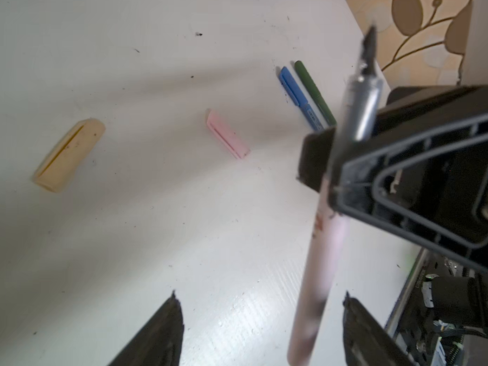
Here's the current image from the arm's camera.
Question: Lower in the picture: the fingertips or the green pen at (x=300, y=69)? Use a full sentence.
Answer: In the picture, the fingertips appear lower than the green pen at (x=300, y=69).

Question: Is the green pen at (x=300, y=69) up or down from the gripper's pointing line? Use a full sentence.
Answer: In the gripper's own frame, pointing straight at the green pen at (x=300, y=69) requires the gripper to move up.

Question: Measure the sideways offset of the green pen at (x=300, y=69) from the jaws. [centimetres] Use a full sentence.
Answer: Measured left/right from the fingertips, the green pen at (x=300, y=69) sits 6 centimetres right.

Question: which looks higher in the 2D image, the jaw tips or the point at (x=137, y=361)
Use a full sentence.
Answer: The jaw tips are higher in the 2D image.

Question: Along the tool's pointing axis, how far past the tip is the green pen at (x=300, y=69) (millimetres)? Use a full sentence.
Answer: The approach depth from the fingertips to the green pen at (x=300, y=69) is about 325 millimetres.

